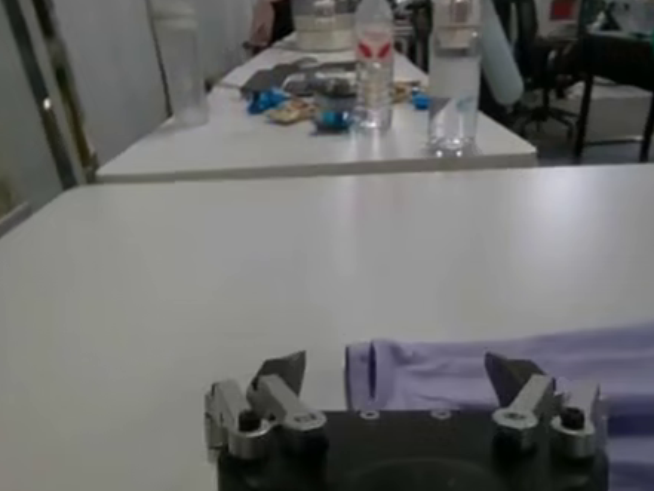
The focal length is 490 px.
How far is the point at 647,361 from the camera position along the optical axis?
268 mm

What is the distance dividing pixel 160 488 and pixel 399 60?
1.665m

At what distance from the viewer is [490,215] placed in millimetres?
462

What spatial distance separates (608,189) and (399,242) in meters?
0.259

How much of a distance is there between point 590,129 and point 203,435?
12.907 ft

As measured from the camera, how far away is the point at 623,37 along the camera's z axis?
7.913 ft

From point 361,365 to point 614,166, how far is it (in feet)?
1.510

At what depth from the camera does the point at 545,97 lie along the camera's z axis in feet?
12.131

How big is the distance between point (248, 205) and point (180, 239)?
91 millimetres

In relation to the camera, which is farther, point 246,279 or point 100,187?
point 100,187

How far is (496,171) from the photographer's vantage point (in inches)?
22.69

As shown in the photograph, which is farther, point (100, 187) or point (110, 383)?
point (100, 187)

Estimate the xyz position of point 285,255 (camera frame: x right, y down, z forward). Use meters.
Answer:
(-0.034, 0.009, 0.420)

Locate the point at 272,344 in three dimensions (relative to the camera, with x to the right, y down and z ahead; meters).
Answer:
(-0.034, 0.063, 0.314)

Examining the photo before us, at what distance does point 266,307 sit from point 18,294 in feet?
0.649

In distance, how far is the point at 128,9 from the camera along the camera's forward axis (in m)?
2.471

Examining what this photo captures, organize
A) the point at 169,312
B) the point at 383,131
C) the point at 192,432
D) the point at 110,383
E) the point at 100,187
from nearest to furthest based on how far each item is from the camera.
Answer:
the point at 192,432, the point at 110,383, the point at 169,312, the point at 100,187, the point at 383,131

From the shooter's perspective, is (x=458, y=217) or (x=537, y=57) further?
(x=537, y=57)

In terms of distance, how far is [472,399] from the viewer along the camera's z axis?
0.878 feet

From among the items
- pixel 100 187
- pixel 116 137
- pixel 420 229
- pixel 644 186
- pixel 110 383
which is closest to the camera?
pixel 110 383

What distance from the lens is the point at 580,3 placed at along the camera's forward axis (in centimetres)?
487.1

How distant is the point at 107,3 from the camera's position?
2278 mm

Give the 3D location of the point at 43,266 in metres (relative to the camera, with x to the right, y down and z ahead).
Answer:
(-0.239, 0.018, 0.432)
